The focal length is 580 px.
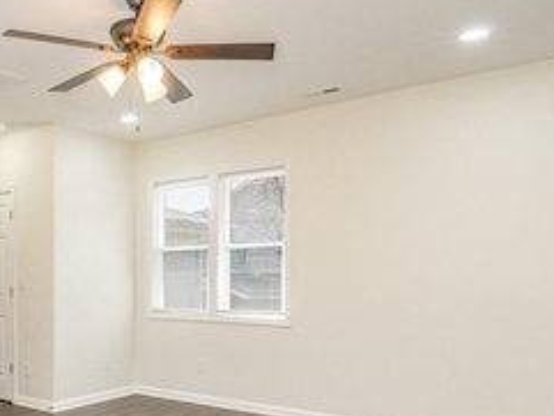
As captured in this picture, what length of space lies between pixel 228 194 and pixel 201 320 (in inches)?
52.3

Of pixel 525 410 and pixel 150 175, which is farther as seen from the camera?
pixel 150 175

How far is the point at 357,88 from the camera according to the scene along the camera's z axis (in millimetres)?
5135

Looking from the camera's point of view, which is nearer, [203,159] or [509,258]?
[509,258]

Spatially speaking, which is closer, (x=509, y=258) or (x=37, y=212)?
(x=509, y=258)

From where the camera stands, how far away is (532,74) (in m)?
4.88

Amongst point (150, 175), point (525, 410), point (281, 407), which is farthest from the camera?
point (150, 175)

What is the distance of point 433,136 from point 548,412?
87.0 inches

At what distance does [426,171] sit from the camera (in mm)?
5120

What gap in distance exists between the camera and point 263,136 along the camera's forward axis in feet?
19.3

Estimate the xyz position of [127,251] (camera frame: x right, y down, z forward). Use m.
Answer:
(-1.70, 0.49, 6.42)

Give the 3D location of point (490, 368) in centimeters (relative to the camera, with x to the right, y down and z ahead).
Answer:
(154, 125, 471)

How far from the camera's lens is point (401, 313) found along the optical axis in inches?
199

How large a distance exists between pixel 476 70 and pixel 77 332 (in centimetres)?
410

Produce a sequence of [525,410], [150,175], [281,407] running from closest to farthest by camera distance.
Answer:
[525,410]
[281,407]
[150,175]

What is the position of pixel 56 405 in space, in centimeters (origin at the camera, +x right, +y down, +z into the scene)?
(-218, 195, 525)

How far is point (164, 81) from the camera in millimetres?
3256

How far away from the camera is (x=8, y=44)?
144 inches

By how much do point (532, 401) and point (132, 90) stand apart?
3.85 meters

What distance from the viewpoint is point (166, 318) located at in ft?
20.3

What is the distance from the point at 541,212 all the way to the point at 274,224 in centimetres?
216

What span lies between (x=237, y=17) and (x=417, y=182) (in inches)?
88.0

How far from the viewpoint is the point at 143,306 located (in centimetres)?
635
